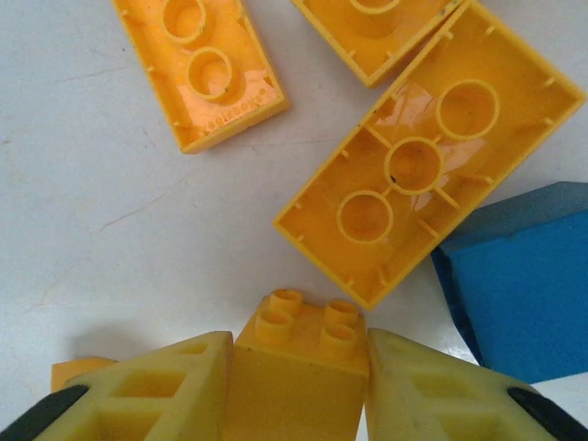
What margin of depth does the spot at pixel 265,137 have over the blue lego near 518,294?
1) 0.4 inches 2) 1.4 inches 3) 0.7 inches 4) 0.2 inches
Answer: 2)
Report the depth value at the upturned long orange lego near 427,156.
1) 3.2 inches 2) 2.2 inches
Answer: 1)
Tell me the distance from the viewpoint to the small orange-yellow lego near 301,354.
1) 3.2 inches 2) 2.0 inches 3) 5.1 inches
Answer: 1)
Please determine how far apart the small orange-yellow lego near 301,354 and the blue lego near 518,294 are.
1) 2.6 inches 2) 3.6 inches 3) 1.8 inches 4) 1.3 inches
Answer: 3)
what's the real distance the spot at pixel 390,158 to the upturned long orange lego near 427,156
Answer: 0.3 inches
